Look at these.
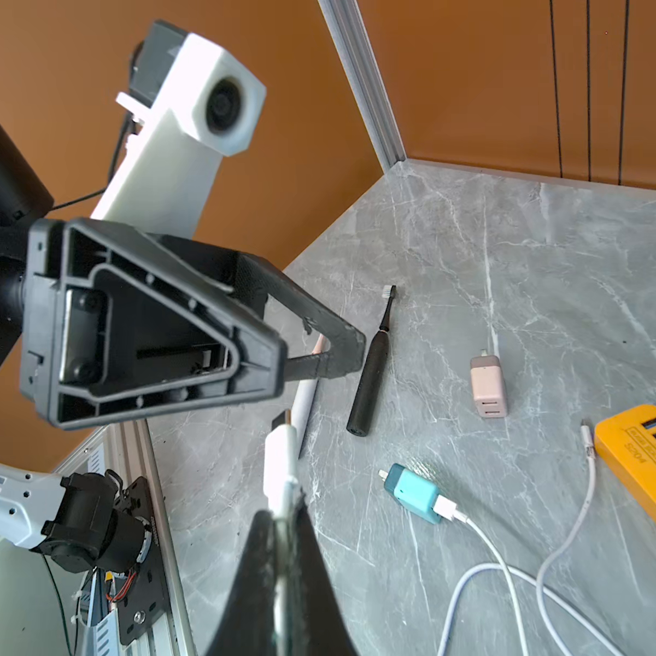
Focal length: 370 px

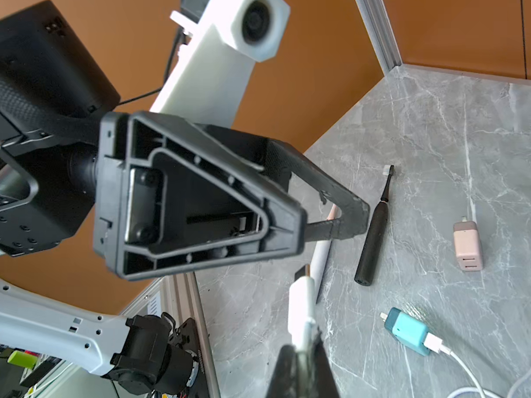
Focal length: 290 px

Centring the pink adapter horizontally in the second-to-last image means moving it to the left.
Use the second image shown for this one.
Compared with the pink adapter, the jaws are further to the left in the image.
